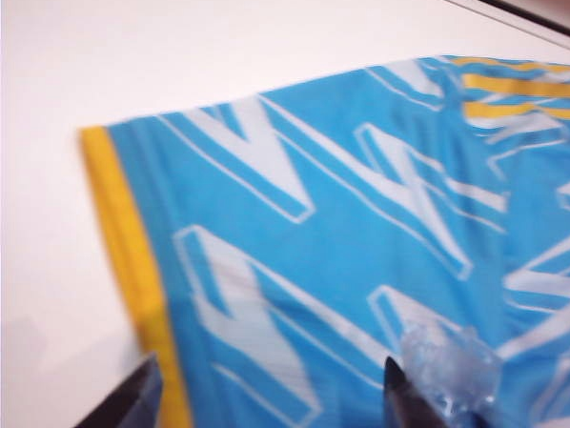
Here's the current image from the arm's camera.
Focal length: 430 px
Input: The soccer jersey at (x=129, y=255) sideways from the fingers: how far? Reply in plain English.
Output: That's 6.9 centimetres to the left.
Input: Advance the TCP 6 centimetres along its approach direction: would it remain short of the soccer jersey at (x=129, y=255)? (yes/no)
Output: yes
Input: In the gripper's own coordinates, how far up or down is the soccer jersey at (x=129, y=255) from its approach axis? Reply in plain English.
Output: It's 3.0 centimetres down in the gripper's frame.
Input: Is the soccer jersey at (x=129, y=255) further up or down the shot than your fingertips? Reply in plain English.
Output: In the shot, the soccer jersey at (x=129, y=255) appears further up.
